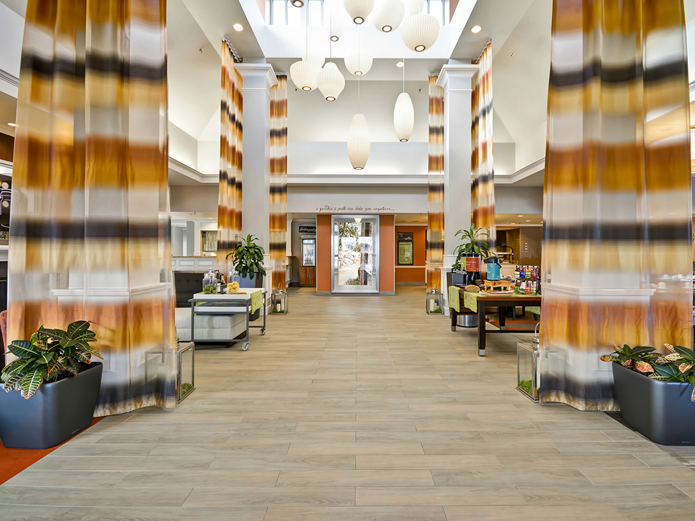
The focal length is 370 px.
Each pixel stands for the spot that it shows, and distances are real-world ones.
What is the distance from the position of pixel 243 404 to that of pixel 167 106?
2.56 m

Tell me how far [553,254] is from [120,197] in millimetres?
3525

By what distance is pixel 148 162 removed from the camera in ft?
9.79

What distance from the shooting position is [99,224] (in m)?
2.83

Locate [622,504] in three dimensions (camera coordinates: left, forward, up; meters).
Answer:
(-1.32, 1.70, -1.17)

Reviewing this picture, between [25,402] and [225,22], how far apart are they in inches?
248

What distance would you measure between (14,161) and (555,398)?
4588 mm

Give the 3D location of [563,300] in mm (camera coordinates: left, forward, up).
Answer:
(-1771, 2927, -328)

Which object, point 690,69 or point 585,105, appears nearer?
point 585,105

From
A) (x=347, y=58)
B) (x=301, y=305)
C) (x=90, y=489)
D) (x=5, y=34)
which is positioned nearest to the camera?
(x=90, y=489)

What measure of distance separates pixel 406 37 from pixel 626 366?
458cm

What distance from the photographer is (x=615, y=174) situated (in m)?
2.79

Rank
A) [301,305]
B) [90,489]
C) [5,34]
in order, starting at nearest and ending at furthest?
[90,489] → [5,34] → [301,305]

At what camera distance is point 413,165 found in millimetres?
10985

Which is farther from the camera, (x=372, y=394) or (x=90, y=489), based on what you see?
(x=372, y=394)

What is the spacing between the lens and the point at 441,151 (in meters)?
8.19

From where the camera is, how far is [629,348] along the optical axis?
2551 millimetres

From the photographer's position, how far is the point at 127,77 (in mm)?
2949

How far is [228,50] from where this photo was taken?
6.97 meters

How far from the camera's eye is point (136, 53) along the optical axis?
9.67ft

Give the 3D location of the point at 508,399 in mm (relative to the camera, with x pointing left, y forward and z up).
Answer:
(-1365, 3044, -1177)

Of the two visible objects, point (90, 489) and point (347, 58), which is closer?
point (90, 489)

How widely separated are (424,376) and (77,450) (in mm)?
2824
